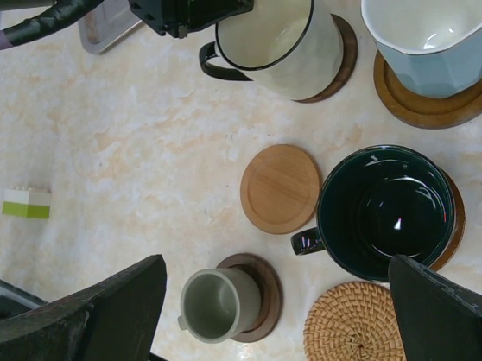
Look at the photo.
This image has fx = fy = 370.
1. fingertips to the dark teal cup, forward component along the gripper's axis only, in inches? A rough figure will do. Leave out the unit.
5
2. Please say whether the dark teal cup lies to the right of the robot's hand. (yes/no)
yes
